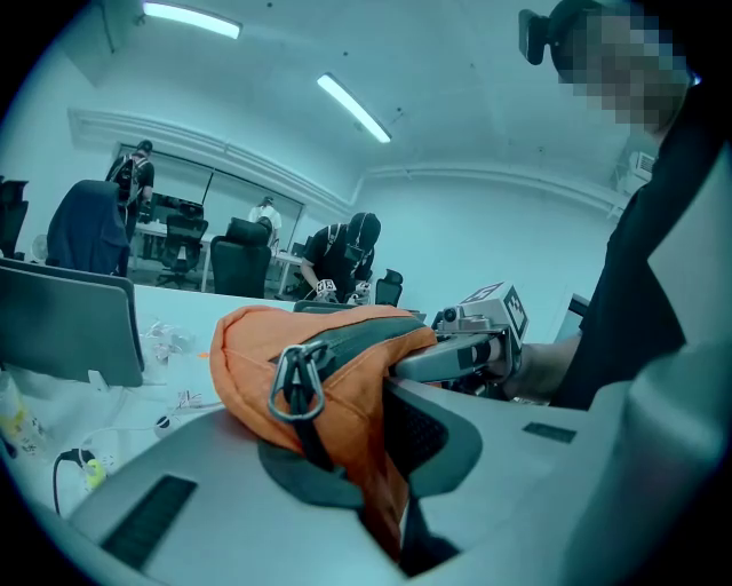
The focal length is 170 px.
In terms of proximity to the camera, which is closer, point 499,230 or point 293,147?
point 499,230

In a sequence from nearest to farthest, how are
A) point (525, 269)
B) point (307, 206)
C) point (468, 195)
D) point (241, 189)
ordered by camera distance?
point (525, 269), point (468, 195), point (241, 189), point (307, 206)

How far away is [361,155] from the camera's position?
277.1cm

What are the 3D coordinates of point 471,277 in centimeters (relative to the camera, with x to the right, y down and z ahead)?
(130.5, -19.5, 194.1)

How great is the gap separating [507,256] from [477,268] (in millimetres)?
389

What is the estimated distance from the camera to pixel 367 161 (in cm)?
293.7

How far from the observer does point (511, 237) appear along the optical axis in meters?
1.671

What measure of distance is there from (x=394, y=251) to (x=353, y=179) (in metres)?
1.771

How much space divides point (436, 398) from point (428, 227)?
2.635 metres

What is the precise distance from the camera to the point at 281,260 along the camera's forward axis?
2.614 meters

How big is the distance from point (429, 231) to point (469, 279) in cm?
89.0

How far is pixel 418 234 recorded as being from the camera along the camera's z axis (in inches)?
95.46

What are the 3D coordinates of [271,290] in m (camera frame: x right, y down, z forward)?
(-1.716, -0.057, 2.906)

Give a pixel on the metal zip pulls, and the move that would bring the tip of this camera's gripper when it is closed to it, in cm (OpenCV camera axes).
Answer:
[295,383], offset (-4.1, -1.1, -3.8)

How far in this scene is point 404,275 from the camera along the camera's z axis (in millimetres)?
2492

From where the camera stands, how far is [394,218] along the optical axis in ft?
8.872

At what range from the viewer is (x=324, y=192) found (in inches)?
108.68

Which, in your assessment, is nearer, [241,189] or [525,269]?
[525,269]
